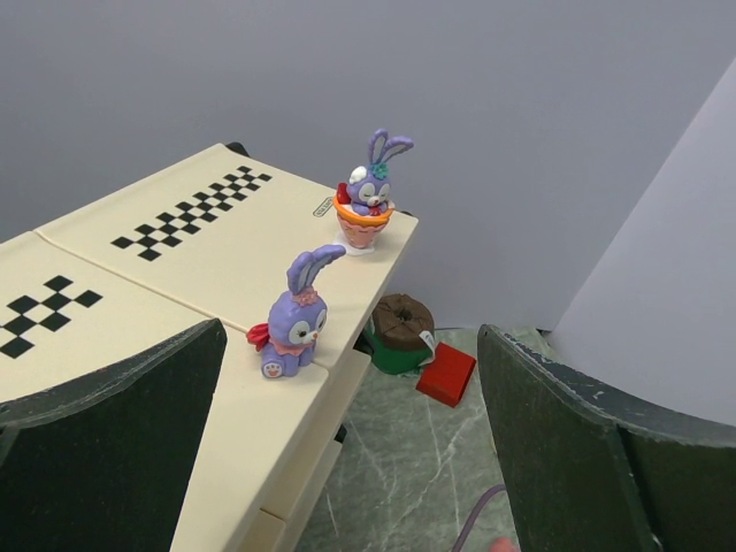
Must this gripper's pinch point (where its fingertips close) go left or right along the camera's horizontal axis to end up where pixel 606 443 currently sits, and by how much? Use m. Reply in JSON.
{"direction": "right", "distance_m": 0.042}

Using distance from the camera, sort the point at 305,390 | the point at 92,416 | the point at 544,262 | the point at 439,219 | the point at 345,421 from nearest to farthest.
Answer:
the point at 92,416, the point at 305,390, the point at 345,421, the point at 439,219, the point at 544,262

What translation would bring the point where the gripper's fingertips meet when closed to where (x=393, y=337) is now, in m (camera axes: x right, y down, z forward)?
(0.055, 0.087, 0.659)

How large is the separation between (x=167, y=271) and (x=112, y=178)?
504mm

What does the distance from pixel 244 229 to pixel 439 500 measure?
1.763ft

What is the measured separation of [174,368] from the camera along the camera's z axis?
113 mm

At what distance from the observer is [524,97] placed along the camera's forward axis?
71.4cm

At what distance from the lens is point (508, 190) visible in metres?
0.817

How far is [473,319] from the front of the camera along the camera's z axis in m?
1.031

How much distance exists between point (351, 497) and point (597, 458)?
66.9 cm

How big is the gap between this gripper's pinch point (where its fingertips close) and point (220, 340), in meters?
0.043

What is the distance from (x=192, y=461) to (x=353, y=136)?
64.2 cm

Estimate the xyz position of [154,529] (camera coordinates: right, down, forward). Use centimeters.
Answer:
(-4.9, 5.8, 10.3)

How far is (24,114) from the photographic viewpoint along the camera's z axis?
0.643 meters

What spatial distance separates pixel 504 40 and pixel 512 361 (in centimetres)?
68.2

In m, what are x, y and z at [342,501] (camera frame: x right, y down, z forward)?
(-0.036, 0.328, 0.658)

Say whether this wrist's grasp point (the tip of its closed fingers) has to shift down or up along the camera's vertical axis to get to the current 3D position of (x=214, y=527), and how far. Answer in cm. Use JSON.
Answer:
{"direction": "down", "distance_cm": 9.3}

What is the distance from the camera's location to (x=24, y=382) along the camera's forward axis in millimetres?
237

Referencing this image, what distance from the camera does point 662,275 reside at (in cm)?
84.4

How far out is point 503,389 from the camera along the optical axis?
11.9 cm

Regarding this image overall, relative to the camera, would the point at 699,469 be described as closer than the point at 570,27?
Yes

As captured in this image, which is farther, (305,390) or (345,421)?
(345,421)

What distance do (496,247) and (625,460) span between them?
873 mm

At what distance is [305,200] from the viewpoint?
453mm

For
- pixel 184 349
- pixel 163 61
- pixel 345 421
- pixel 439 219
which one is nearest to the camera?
pixel 184 349

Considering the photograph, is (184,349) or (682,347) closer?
(184,349)

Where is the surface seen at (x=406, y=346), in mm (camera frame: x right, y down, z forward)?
(73, 123, 821)
